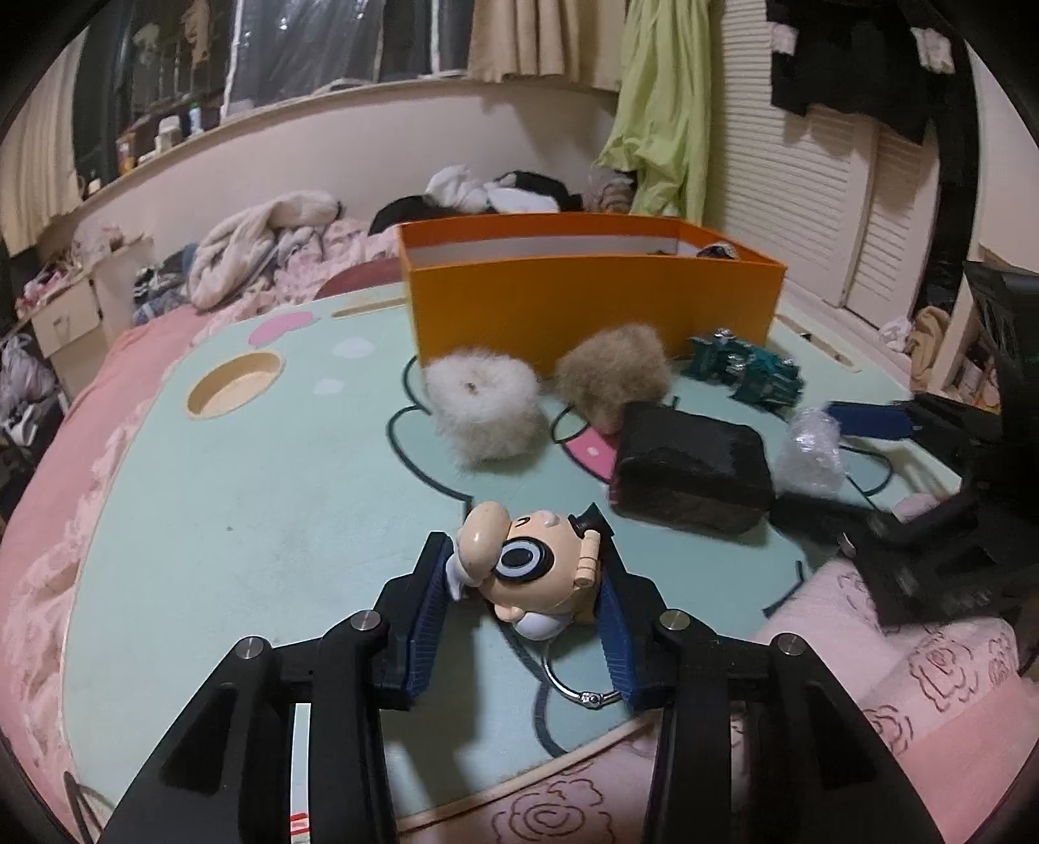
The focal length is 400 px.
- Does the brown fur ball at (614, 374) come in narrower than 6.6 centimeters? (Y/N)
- Y
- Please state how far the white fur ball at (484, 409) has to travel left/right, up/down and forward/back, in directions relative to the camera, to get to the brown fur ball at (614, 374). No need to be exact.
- Right by 5 centimeters, up by 1 centimeter and forward by 0 centimeters
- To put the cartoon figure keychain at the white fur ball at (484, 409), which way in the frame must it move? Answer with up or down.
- Up
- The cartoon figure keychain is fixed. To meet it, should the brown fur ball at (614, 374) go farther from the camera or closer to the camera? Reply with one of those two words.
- Closer
